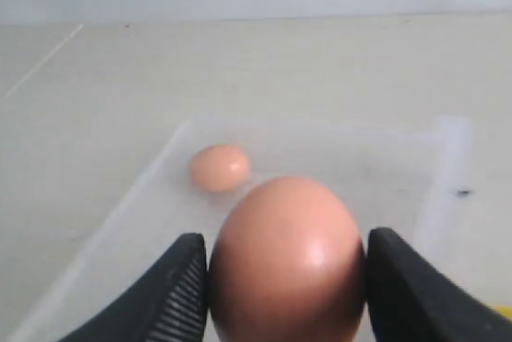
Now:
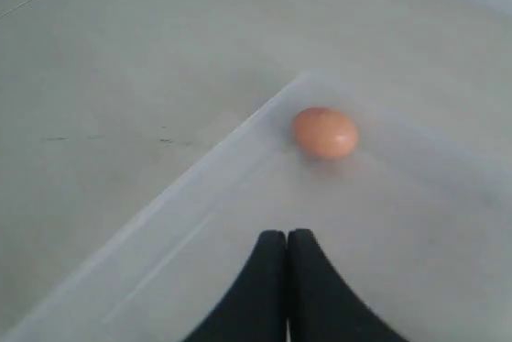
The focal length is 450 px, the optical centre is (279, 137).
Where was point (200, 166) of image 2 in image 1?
[112, 243]
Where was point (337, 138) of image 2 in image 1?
[228, 168]
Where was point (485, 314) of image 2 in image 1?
hidden
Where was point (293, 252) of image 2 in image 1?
on the gripper
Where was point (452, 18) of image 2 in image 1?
[312, 45]
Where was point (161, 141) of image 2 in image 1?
[71, 234]
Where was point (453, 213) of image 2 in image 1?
[350, 196]
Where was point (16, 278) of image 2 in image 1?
out of view
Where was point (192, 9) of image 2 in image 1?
[84, 110]
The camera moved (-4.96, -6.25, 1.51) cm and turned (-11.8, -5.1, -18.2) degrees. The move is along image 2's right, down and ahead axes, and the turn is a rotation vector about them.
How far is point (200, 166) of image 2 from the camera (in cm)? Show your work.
In image 1: (112, 243)
Lens distortion: small
Corrected for the turn = (112, 243) rotated by (11.8, 5.1, 18.2) degrees = (149, 100)
Disparity in y = 100 - 166 = -66 px
Pixels from centre = 100 - 137 = -37 px
Depth = (focal length × move down - pixels from centre × move ahead) / disparity = (450 × (-6.25) - (-37) × 1.51) / (-66) = (-2812.5 - (-55.87)) / (-66) = -2756.63 / (-66) = 41.8 cm
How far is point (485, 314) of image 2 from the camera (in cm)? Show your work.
In image 1: hidden, so can't triangulate
Depth by eye ≈ 29.9 cm
